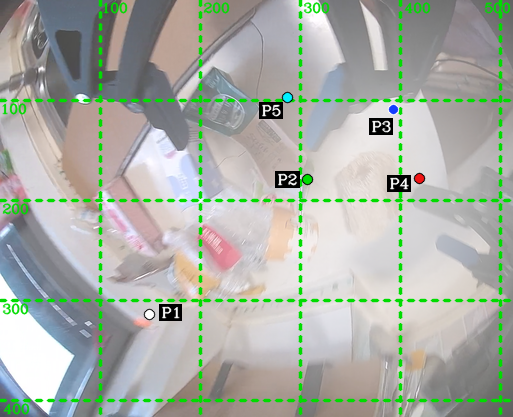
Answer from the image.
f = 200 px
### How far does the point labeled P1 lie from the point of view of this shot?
13.7 inches

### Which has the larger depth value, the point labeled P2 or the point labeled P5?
the point labeled P2

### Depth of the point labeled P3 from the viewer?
5.7 inches

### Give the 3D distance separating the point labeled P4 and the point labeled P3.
3.4 inches

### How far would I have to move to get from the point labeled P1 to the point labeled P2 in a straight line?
16.8 inches

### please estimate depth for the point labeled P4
6.6 inches

